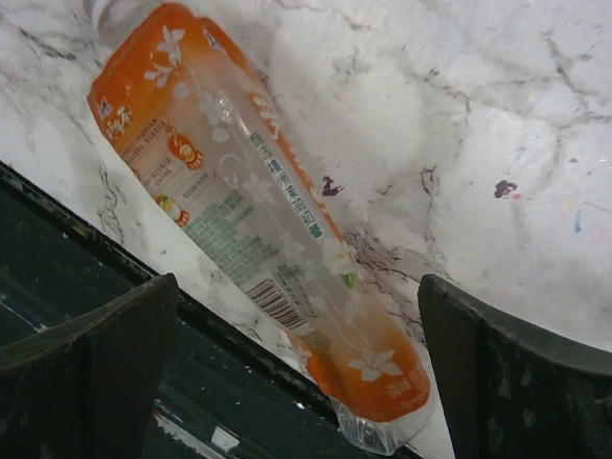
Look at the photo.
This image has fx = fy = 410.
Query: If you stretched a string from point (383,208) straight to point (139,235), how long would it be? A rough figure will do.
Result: 13 cm
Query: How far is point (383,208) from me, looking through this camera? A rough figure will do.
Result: 19 cm
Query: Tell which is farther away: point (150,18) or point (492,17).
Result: Point (492,17)
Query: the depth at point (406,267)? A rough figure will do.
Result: 20 cm
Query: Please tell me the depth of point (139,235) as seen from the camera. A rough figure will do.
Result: 22 cm
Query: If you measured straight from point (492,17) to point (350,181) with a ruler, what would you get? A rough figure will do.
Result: 9 cm
